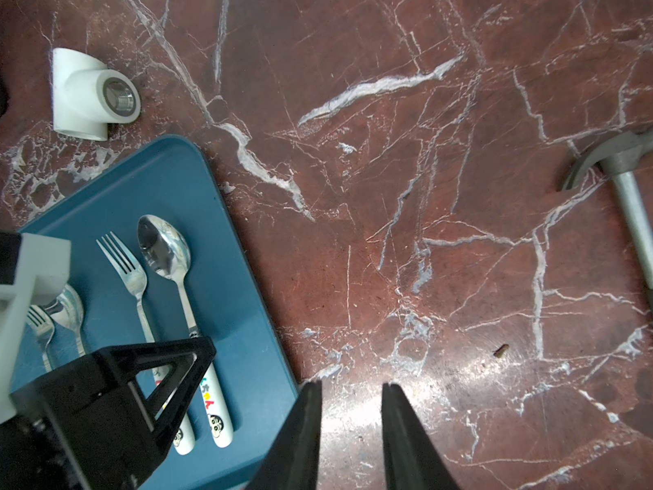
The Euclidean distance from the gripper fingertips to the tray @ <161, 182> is 0.24 meters.
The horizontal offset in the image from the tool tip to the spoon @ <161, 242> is 0.15 meters left.
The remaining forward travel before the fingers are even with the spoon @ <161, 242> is 0.13 meters.
